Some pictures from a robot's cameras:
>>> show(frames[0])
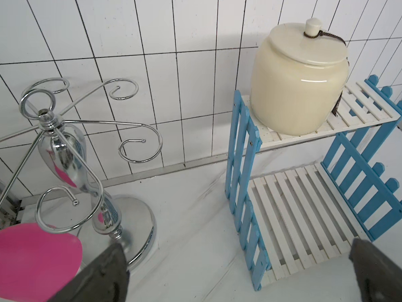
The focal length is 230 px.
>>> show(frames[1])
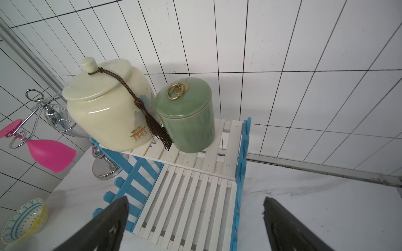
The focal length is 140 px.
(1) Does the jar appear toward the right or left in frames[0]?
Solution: right
